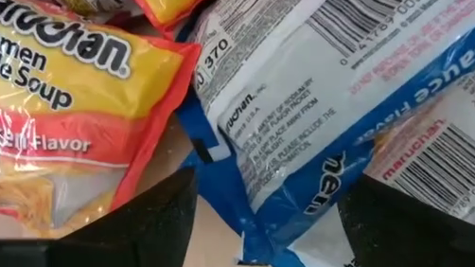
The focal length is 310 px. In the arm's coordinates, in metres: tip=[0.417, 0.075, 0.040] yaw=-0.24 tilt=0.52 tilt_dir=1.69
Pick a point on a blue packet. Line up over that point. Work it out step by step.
Blue packet: pixel (262, 215)
Where the gripper would land: (264, 176)
Error right in the image: about 0.000 m
Error up in the image: about -0.012 m
Image right, in the arm's axes = (cos(yaw), sin(yaw)) = (cos(-0.24), sin(-0.24)) = (0.971, -0.238)
Image up, in the arm's axes = (-sin(yaw), cos(yaw)) = (0.238, 0.971)
Move = error right * image right + error up * image up = 0.000 * (0.971, -0.238) + (-0.012) * (0.238, 0.971) = (-0.003, -0.012) m
Goal = tip + move = (0.417, 0.075) + (-0.003, -0.012) = (0.414, 0.063) m
Length of the move = sqrt((-0.003)^2 + (-0.012)^2) = 0.012 m
Lined up to begin with (within 0.02 m)? 0.012 < 0.02, so yes
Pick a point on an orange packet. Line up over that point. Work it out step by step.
Orange packet: pixel (36, 111)
Where the gripper would land: (264, 176)
Error right in the image: about -0.095 m
Error up in the image: about 0.026 m
Image right, in the arm's axes = (cos(yaw), sin(yaw)) = (cos(-0.24), sin(-0.24)) = (0.971, -0.238)
Image up, in the arm's axes = (-sin(yaw), cos(yaw)) = (0.238, 0.971)
Move = error right * image right + error up * image up = -0.095 * (0.971, -0.238) + 0.026 * (0.238, 0.971) = (-0.086, 0.048) m
Goal = tip + move = (0.417, 0.075) + (-0.086, 0.048) = (0.331, 0.123) m
Length of the move = sqrt((-0.086)^2 + 0.048^2) = 0.098 m
Lined up to begin with (within 0.02 m)? 0.098 >= 0.02, so no
